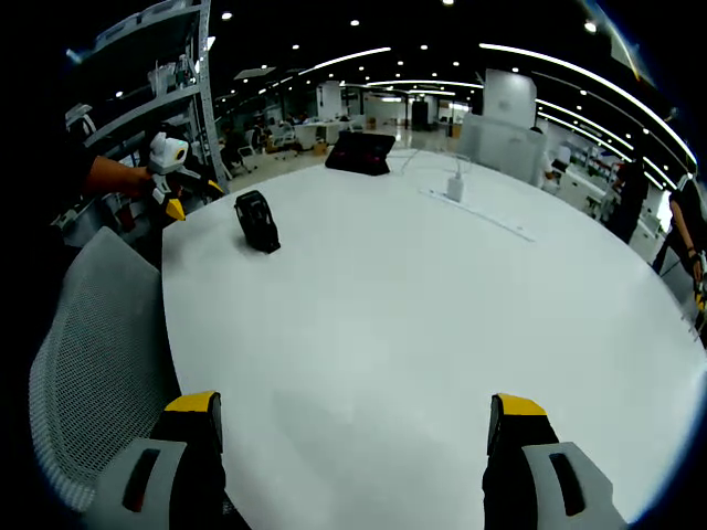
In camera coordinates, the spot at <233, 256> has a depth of 0.338 m.
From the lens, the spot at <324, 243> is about 0.350 m away.
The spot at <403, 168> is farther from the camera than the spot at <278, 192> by 0.090 m.
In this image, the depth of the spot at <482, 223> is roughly 0.383 m.
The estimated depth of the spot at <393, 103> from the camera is 4.475 m.
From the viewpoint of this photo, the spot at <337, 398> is 0.180 m away.
